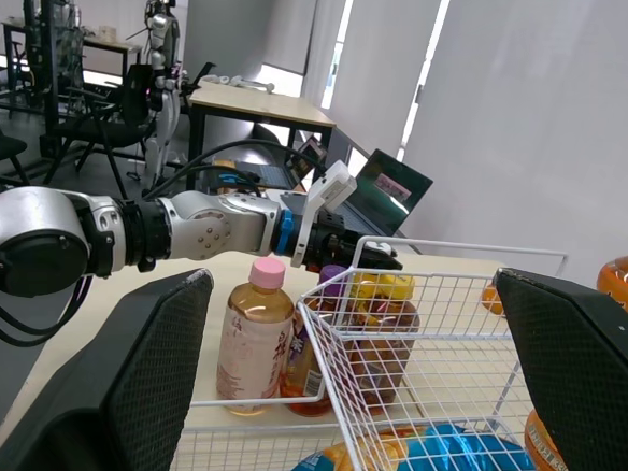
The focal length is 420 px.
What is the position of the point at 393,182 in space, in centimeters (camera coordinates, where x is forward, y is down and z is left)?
(125.7, -15.8, -23.6)

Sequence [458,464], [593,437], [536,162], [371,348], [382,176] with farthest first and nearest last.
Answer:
[382,176]
[536,162]
[371,348]
[458,464]
[593,437]

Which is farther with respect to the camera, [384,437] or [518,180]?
[518,180]

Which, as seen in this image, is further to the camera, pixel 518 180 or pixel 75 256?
pixel 518 180

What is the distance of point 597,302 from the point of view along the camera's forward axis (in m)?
0.071

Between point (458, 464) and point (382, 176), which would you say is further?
point (382, 176)

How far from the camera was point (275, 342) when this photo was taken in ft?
1.271

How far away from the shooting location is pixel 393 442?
283mm

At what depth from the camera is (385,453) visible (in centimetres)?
27.3

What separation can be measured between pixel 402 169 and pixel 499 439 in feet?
3.363

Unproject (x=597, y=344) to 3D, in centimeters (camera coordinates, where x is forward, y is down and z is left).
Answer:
(6.5, 1.7, -4.5)

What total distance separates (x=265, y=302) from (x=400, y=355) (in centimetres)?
14.5

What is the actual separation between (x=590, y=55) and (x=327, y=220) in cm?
77.3

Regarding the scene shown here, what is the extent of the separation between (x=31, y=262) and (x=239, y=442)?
0.759 feet

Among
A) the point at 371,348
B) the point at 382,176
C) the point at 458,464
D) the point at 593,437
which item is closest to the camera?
the point at 593,437

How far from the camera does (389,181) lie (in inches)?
49.96

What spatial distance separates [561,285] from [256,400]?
332mm

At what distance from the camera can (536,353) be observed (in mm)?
84

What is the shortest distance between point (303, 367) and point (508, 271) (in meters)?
0.344

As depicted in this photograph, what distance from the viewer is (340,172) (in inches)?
16.17

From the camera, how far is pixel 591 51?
84.0cm

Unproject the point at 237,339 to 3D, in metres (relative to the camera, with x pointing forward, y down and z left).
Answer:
(0.383, 0.095, 0.070)

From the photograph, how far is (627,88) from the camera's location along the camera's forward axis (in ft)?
2.534
